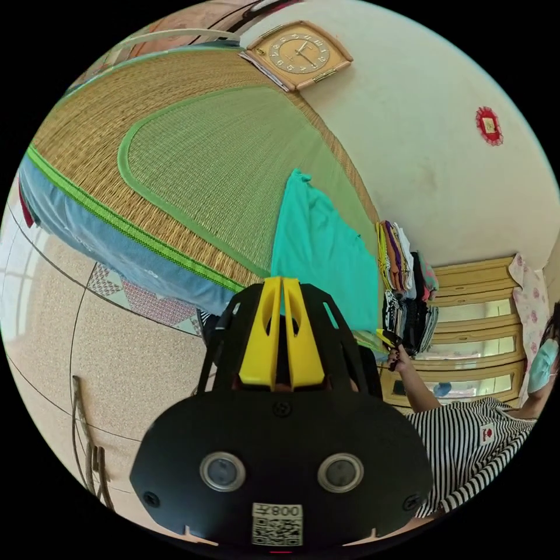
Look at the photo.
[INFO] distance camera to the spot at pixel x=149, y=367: 0.540 m
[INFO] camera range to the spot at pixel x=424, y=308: 1.092 m
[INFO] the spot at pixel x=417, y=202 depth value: 0.910 m
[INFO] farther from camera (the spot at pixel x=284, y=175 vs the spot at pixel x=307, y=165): the spot at pixel x=307, y=165
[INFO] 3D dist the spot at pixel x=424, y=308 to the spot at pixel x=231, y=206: 1.615 m
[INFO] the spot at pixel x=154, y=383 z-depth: 0.540 m
